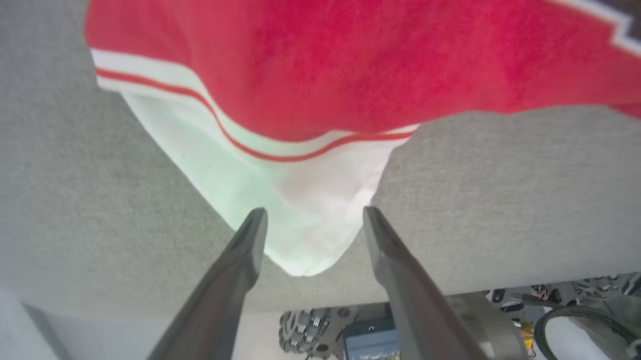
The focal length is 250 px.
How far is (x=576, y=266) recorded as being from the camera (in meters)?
0.181

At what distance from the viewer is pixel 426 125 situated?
137 mm

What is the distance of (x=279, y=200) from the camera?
5.52 inches

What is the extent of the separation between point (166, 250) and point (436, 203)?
0.186 m

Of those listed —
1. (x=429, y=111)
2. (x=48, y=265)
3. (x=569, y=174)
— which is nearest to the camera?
(x=429, y=111)

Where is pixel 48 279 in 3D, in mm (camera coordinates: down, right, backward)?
(85, -215, -185)

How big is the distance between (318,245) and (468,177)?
102 mm

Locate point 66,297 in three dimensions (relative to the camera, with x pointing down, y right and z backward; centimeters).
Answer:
(10.3, -20.8, -19.2)

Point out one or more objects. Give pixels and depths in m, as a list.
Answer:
- white sleeve [281,200]: 0.140 m

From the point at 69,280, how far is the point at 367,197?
23.8 centimetres

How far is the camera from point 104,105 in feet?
0.449

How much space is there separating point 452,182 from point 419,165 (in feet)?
0.082

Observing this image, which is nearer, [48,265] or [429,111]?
[429,111]

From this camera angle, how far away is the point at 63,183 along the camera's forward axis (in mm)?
154

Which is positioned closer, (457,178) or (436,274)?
(457,178)

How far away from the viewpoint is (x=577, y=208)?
16.0cm

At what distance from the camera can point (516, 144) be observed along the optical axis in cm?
14.1

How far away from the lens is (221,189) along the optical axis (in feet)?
0.455
